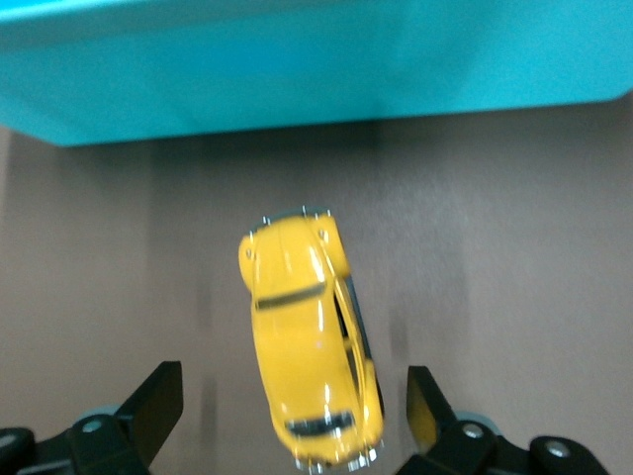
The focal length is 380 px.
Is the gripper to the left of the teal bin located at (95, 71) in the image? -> no
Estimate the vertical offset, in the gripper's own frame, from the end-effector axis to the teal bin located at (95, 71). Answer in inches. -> up by 5.0
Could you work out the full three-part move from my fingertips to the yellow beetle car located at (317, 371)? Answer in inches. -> right by 0.4 / up by 0.6 / back by 0.8
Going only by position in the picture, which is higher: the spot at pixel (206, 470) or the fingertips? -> the fingertips
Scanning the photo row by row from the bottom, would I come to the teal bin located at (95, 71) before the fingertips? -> no
